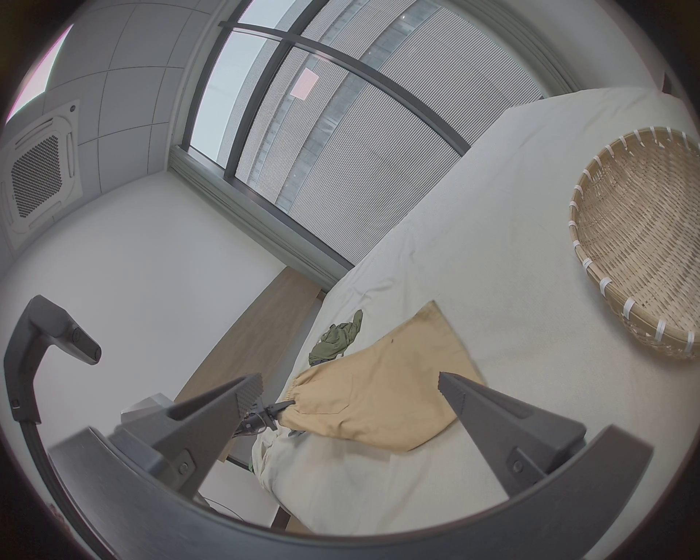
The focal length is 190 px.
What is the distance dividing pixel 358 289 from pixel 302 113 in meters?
1.495

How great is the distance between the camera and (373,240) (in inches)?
68.14

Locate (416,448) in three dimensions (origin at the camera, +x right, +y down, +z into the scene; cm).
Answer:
(10.0, 24.7, 21.1)

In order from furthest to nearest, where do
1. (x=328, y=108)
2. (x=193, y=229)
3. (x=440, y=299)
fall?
(x=193, y=229), (x=328, y=108), (x=440, y=299)

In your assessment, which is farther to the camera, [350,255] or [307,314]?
[350,255]

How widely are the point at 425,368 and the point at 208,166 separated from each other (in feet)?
8.169

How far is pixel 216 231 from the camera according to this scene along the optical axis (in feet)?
5.045

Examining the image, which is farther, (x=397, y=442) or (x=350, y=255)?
(x=350, y=255)

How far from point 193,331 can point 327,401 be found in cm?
111.1

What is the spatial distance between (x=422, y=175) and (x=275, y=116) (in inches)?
53.62

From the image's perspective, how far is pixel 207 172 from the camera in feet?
4.813

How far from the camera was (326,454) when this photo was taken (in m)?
0.348

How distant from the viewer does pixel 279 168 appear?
5.085 ft

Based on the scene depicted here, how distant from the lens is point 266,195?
5.708ft

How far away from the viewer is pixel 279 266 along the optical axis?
1733 mm

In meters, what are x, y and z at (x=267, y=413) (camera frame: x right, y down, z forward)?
(-0.212, 0.346, 0.406)

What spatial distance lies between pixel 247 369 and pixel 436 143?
202.0 cm

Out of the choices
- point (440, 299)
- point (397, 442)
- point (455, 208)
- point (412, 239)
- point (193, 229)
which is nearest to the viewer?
point (397, 442)

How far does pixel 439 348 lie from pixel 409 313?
6.63 inches

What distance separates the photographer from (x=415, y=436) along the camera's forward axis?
0.217 m

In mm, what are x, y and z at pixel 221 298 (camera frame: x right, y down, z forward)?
(-941, 130, 1234)

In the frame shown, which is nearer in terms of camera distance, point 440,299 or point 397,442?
point 397,442

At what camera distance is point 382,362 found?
40.2 centimetres
